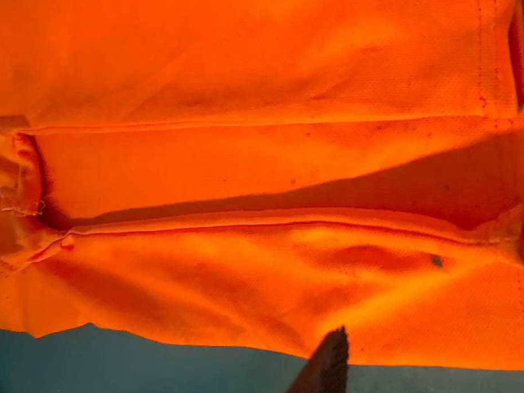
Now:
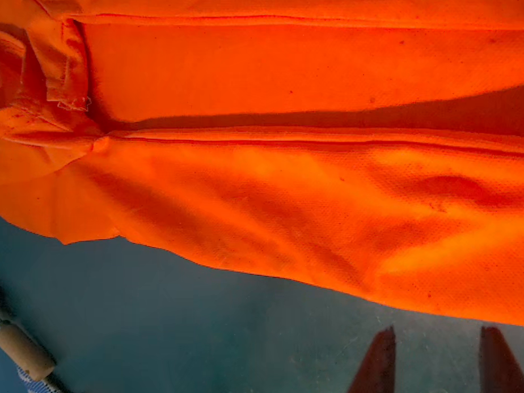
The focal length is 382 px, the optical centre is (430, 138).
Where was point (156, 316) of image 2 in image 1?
out of view
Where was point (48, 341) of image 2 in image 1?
out of view
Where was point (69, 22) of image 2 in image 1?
[19, 136]
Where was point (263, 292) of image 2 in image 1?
[228, 360]
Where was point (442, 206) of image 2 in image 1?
[355, 273]
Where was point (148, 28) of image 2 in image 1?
[93, 134]
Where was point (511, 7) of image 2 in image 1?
[383, 104]
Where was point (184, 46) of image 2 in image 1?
[126, 148]
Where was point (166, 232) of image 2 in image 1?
[129, 316]
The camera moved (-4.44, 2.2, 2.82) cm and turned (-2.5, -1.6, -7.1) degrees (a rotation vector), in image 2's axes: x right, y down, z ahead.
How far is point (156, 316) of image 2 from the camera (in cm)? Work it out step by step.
Same point in image 1: out of view, so can't triangulate
Depth by eye ≈ 34.7 cm
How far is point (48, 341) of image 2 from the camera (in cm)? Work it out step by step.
Same point in image 1: out of view, so can't triangulate
Depth by eye ≈ 48.1 cm
